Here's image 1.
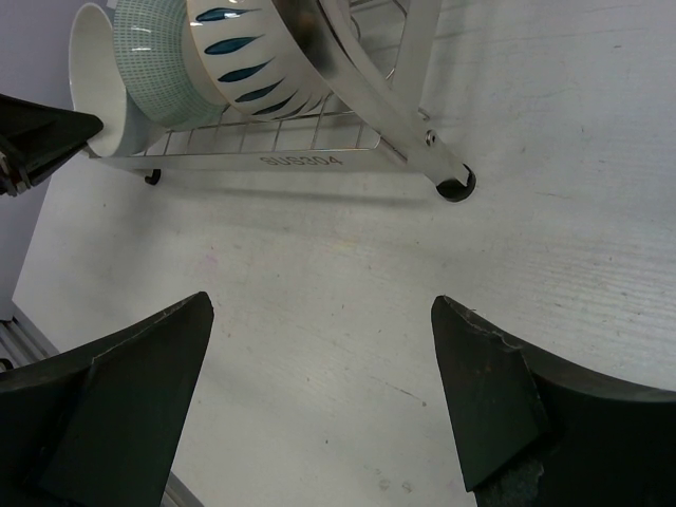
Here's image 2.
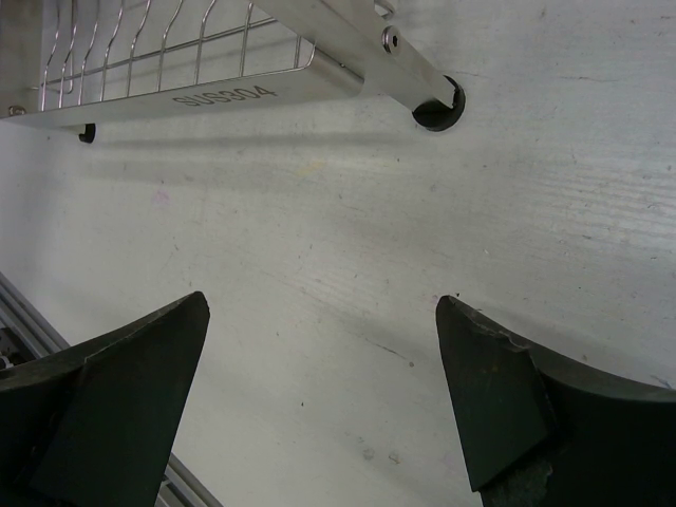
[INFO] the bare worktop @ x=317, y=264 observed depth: 0.236 m.
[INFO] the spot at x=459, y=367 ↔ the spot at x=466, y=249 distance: 0.073 m.
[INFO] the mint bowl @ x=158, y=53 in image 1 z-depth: 0.282 m.
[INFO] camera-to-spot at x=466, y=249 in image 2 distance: 0.184 m.
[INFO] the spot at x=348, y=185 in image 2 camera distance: 0.224 m.
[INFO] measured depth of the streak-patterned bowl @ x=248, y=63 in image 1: 0.222 m.
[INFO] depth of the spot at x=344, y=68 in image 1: 0.153 m.
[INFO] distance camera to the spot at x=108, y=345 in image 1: 0.095 m.
